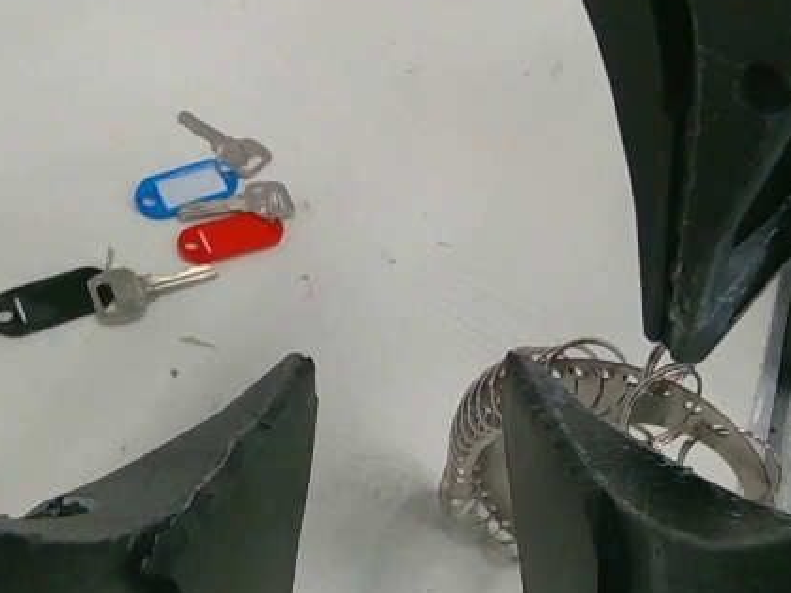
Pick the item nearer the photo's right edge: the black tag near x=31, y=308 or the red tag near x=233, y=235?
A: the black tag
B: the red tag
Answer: B
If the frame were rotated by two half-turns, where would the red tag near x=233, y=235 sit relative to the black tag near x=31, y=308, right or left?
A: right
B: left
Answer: A
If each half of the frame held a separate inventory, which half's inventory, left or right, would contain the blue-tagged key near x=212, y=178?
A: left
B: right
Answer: A
